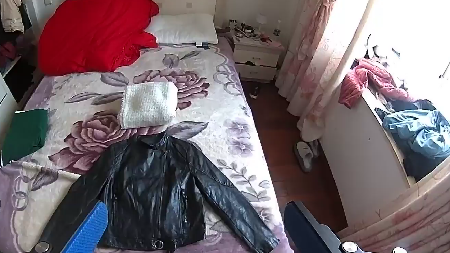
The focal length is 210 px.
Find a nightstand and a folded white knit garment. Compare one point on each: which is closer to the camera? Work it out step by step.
Nightstand: at (257, 53), depth ≈ 154.7 cm
Folded white knit garment: at (150, 106), depth ≈ 85.5 cm
Comparison: 85.5 < 154.7
Closer to the camera: folded white knit garment
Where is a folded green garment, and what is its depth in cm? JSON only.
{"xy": [27, 133], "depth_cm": 78.1}
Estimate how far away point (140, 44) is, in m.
1.271
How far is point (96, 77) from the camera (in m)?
1.129
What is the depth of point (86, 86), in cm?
106.7
